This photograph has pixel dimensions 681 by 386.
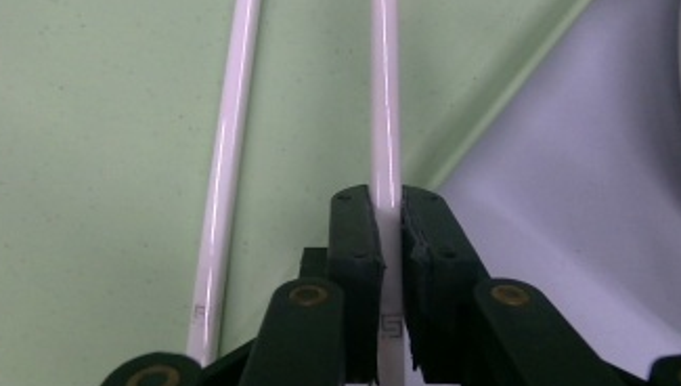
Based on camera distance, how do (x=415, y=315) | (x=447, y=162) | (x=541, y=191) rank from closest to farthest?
1. (x=415, y=315)
2. (x=447, y=162)
3. (x=541, y=191)

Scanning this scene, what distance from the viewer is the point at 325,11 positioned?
12.2 centimetres

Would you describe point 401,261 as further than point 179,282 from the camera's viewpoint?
No

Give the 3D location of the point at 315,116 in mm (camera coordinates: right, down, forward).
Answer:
(-7, -20, 123)

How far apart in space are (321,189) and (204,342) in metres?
0.052

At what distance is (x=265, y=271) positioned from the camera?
12.4 cm

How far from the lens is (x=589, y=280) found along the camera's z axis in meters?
0.128

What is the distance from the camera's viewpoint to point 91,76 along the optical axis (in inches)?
4.81

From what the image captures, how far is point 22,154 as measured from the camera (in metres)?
0.122

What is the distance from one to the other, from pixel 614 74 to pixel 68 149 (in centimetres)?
15.2

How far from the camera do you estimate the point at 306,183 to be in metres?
0.123

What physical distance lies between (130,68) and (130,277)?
0.185 ft

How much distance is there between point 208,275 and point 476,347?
0.078 m

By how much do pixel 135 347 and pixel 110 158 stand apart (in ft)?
0.170

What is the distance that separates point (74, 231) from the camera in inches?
4.86

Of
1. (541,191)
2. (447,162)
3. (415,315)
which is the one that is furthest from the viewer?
(541,191)

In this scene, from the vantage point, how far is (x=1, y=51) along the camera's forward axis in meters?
0.121

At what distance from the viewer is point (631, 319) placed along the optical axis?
0.128 meters

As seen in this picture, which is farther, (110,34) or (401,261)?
(110,34)

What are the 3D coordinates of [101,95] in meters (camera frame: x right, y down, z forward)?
(-0.064, -0.026, 0.122)

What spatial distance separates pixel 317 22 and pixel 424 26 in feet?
0.094

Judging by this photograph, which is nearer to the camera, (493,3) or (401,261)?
(401,261)

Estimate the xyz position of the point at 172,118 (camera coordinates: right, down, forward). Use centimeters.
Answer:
(-4.5, -2.0, 12.3)
